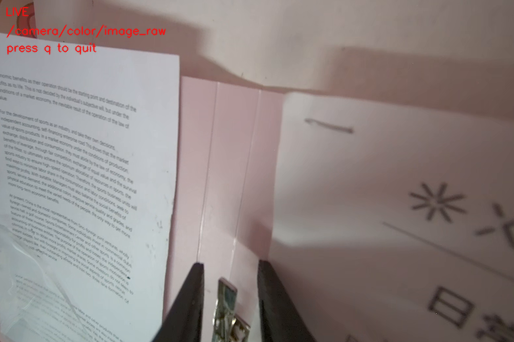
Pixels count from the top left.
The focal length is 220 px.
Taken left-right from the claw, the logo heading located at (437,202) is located 2.1 inches right.
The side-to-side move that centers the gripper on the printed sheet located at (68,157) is 4.6 inches left.
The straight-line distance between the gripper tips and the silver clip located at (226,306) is 1.3 inches.
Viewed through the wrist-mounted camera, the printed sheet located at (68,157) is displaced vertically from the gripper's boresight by 0.4 inches up.
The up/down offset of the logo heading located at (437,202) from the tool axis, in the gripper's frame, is 2.0 inches up.
